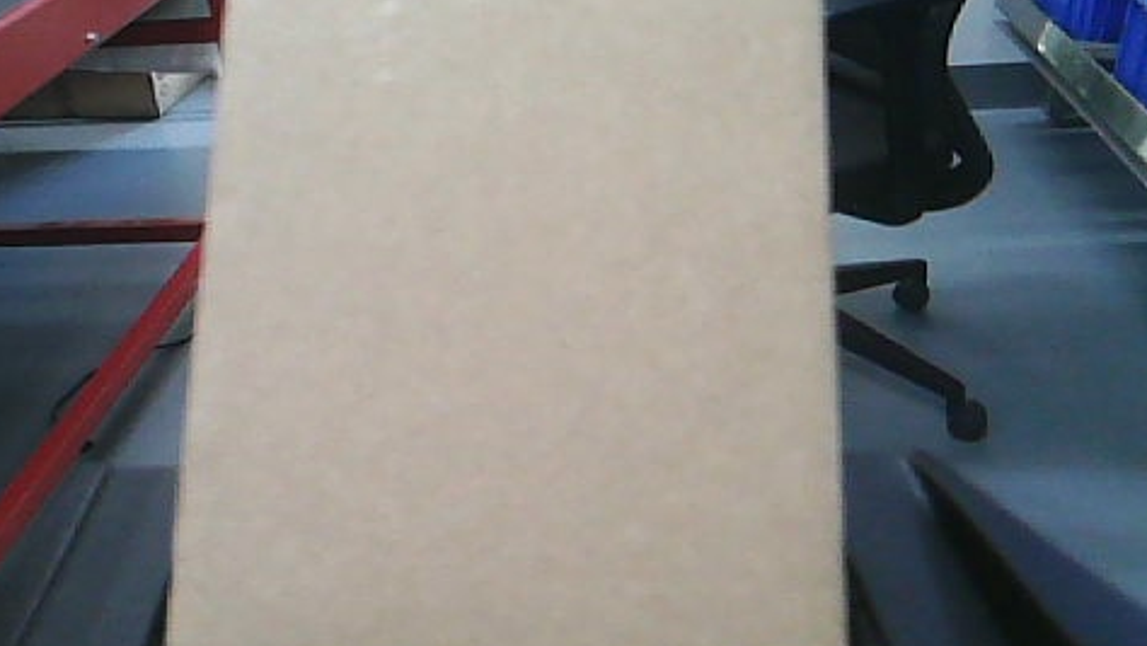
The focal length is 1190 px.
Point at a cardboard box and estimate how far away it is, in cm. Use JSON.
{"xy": [514, 279], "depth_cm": 8.4}
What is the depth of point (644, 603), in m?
0.08
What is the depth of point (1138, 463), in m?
1.69
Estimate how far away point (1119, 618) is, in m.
0.08
